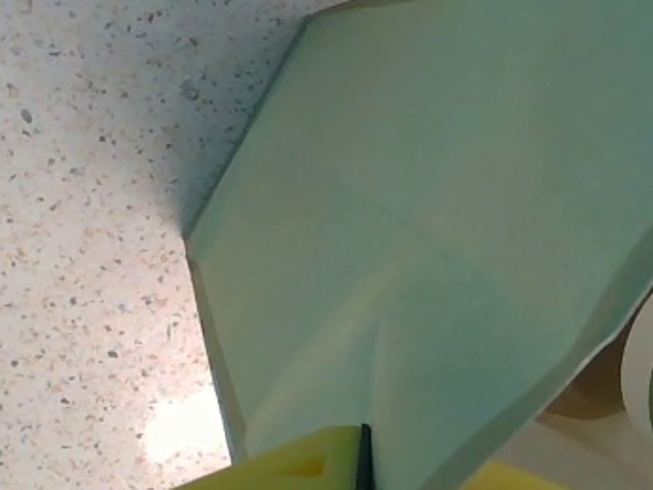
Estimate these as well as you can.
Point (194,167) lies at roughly thirty-one centimetres from the camera.
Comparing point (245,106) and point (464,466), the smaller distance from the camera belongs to point (464,466).
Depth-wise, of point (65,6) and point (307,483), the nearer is point (307,483).
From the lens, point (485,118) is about eleven centimetres away.
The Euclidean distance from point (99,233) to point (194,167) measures five centimetres.
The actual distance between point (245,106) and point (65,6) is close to eight centimetres.
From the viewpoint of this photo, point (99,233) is thirty-one centimetres away.
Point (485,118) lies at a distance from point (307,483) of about six centimetres.
